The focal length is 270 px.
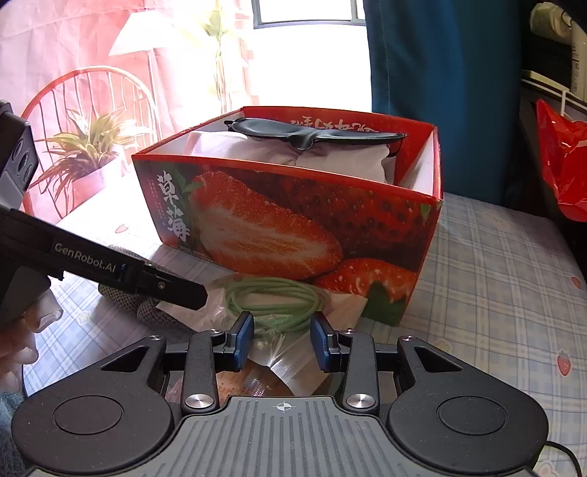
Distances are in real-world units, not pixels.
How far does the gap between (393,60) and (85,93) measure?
623 millimetres

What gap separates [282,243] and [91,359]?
22.1 cm

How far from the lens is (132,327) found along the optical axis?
24.3 cm

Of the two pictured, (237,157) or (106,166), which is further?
(106,166)

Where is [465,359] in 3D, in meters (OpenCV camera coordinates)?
(0.160, 0.089, 0.185)

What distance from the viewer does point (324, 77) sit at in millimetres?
1632

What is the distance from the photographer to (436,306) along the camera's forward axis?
0.233 meters

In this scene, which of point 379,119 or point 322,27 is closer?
point 379,119

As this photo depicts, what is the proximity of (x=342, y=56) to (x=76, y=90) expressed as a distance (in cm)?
175.9

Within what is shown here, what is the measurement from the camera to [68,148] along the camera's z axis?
0.429m

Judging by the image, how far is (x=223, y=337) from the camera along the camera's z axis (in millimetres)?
98

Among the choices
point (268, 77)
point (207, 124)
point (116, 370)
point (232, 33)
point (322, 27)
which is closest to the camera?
point (116, 370)

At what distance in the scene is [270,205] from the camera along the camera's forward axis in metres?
0.205

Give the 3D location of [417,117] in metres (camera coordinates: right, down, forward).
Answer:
(0.238, -0.241, 0.387)

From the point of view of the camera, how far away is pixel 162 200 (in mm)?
278

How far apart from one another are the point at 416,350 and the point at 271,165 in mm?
149

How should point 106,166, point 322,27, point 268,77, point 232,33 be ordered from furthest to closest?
point 268,77 → point 322,27 → point 232,33 → point 106,166

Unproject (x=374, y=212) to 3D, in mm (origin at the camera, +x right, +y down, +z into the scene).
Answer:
(59, -28, 165)

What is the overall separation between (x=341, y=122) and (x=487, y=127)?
0.832ft

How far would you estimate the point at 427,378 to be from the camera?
0.197 ft

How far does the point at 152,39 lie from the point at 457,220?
795 millimetres

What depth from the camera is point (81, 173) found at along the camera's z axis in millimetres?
482

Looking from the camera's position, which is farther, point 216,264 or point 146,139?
point 146,139
